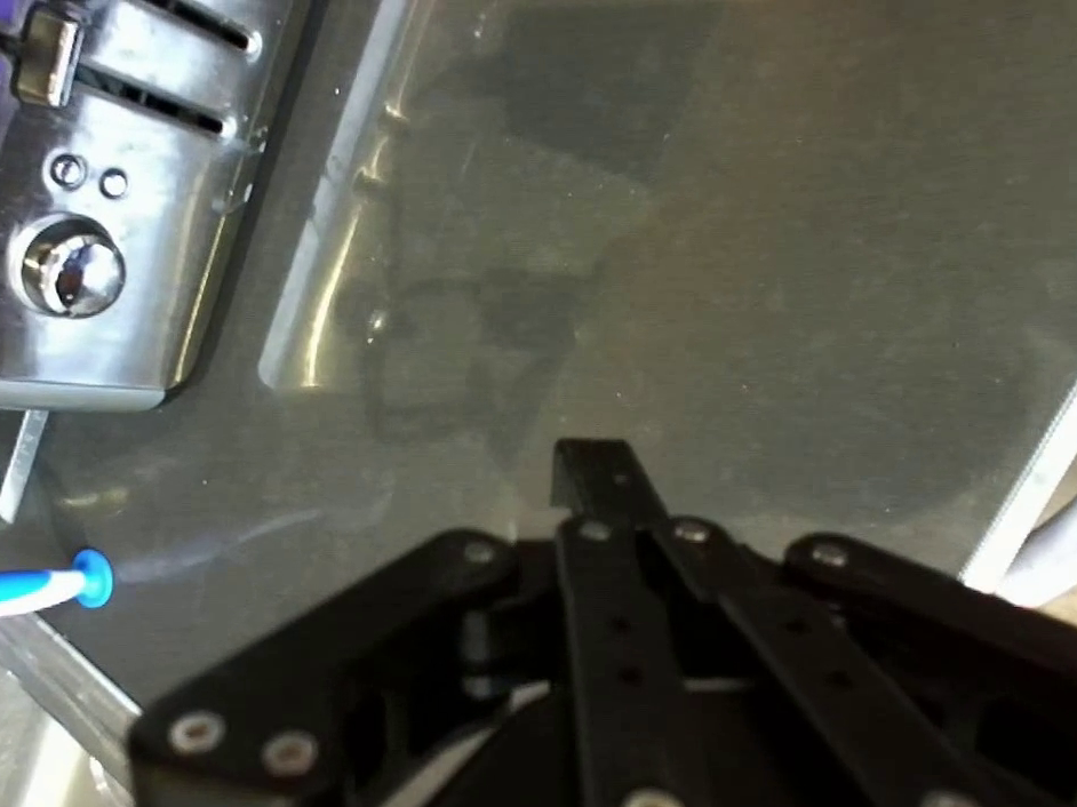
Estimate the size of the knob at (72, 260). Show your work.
Real span ≈ 3.6 cm
Edge pixels: (72, 218), (72, 317)
Span in the image = 317 − 218 = 99 px
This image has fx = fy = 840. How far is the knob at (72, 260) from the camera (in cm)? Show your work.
Depth = focal length × real span / span in the image = 840 × 3.6 / 99 = 30.5 cm
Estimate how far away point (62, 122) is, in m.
0.29
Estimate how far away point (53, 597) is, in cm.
41.7
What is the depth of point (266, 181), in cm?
38.6
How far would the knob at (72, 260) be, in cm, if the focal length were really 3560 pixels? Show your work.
Depth = focal length × real span / span in the image = 3560 × 3.6 / 99 = 129.5 cm
